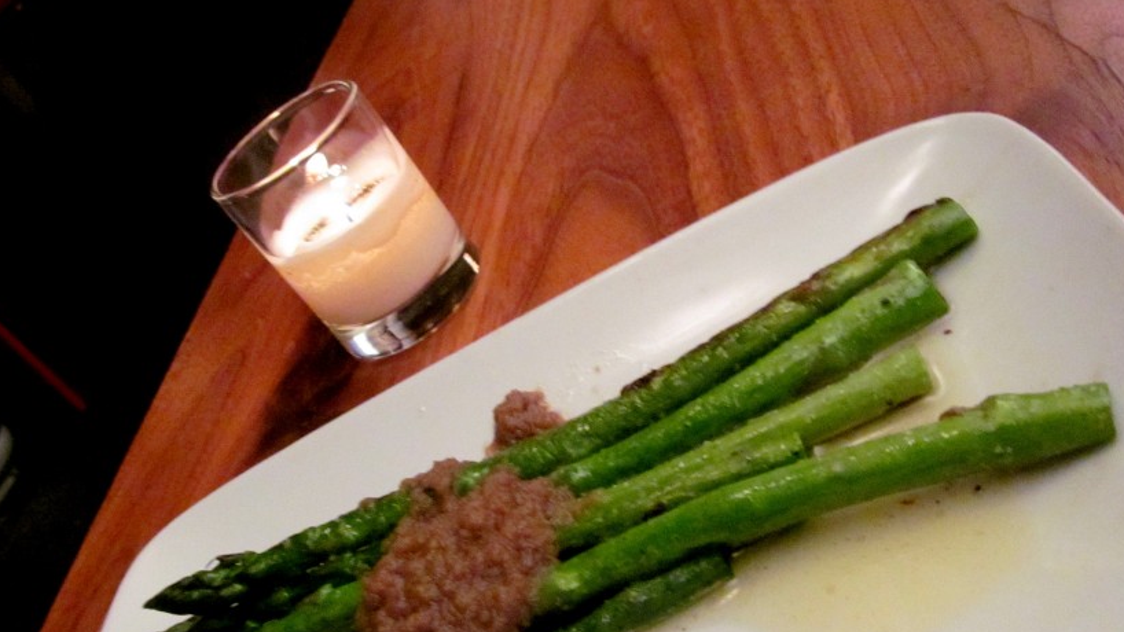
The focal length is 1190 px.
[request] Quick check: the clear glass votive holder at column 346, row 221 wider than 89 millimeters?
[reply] No.
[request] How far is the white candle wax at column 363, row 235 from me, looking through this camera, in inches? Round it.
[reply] 12 inches.
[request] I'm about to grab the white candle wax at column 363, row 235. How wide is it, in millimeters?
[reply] 46 millimeters.
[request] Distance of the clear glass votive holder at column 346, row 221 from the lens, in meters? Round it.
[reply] 0.32 meters.
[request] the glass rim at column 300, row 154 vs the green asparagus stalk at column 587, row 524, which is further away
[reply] The glass rim.
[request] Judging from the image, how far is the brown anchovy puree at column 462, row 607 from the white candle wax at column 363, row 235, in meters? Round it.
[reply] 0.11 meters.
